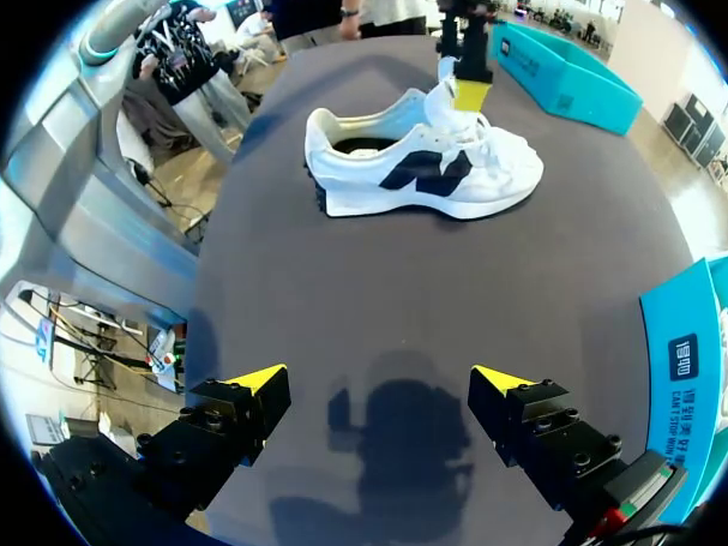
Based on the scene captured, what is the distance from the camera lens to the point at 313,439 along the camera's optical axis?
0.700 ft

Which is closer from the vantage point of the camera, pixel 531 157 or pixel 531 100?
pixel 531 157

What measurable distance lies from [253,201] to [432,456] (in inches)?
15.74

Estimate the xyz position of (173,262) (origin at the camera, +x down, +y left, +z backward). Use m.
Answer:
(-0.031, 0.509, -0.530)

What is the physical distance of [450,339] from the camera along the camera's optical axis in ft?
0.760

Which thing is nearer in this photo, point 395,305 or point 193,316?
point 395,305

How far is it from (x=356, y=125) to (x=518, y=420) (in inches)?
11.57

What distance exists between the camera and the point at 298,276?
0.934ft

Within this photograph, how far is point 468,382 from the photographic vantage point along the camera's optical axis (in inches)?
8.37

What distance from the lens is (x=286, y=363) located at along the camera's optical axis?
249 millimetres

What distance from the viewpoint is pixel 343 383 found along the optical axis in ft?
0.762

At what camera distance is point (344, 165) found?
23.4 centimetres

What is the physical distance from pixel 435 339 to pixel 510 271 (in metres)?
0.114

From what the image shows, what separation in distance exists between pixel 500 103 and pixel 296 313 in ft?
1.722

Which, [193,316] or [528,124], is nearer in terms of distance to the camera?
[193,316]

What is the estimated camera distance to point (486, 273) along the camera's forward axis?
0.822 ft

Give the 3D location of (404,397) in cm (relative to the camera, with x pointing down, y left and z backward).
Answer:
(11.9, -3.8, -21.8)
